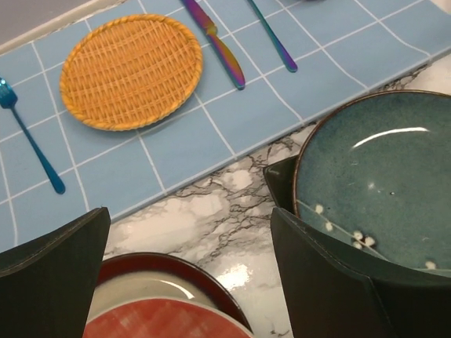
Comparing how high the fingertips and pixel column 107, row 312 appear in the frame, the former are higher.
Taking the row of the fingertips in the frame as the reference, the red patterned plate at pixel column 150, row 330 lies below it.
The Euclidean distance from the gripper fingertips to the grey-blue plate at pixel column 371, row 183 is 206 mm.
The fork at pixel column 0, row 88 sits 381 mm from the gripper's fingertips.
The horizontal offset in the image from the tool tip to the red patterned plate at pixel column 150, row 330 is 36 mm to the left.
